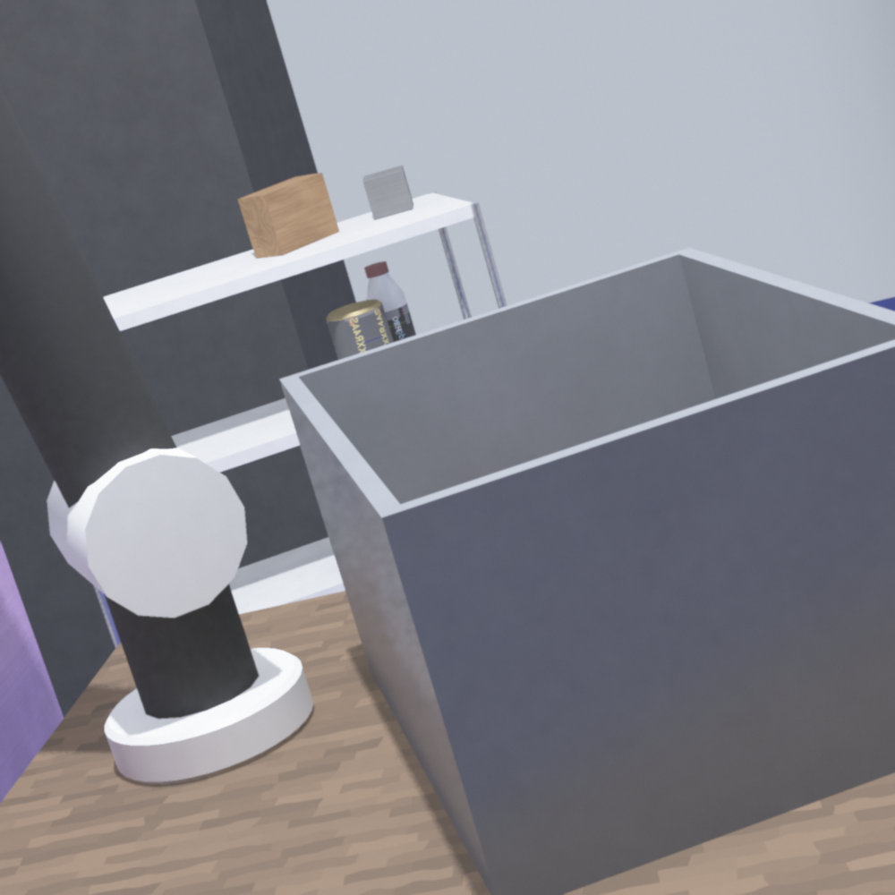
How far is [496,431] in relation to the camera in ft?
4.396

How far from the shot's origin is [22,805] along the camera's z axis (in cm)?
131.0

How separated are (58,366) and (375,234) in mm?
1176

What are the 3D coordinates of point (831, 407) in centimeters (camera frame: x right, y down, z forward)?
(19.1, -2.0, 96.7)

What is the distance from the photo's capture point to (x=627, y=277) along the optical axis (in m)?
1.337

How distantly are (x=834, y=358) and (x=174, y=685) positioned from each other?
48.2cm

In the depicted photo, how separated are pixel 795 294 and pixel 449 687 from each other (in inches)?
13.54

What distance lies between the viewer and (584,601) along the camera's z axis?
960mm

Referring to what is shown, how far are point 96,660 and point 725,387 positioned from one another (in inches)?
90.38

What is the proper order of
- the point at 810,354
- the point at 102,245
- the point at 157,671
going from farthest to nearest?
the point at 102,245 → the point at 157,671 → the point at 810,354

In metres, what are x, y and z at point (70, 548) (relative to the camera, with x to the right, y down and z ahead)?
(-0.246, 0.066, 1.268)

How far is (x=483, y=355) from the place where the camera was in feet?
4.355

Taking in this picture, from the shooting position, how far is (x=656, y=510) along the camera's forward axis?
3.144ft

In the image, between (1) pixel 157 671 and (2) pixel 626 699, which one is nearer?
(2) pixel 626 699

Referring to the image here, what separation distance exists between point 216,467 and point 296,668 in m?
1.072

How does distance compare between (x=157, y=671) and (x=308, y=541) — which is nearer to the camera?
(x=157, y=671)

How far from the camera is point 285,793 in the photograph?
1208mm

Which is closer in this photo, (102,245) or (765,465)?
(765,465)

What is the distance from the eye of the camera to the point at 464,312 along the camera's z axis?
2.628 metres

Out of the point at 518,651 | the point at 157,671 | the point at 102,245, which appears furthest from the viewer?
the point at 102,245

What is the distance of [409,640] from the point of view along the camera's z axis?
99.6 centimetres

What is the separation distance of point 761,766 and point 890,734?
0.072 metres

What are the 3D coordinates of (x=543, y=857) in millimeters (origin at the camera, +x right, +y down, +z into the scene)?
(49, 208, 984)
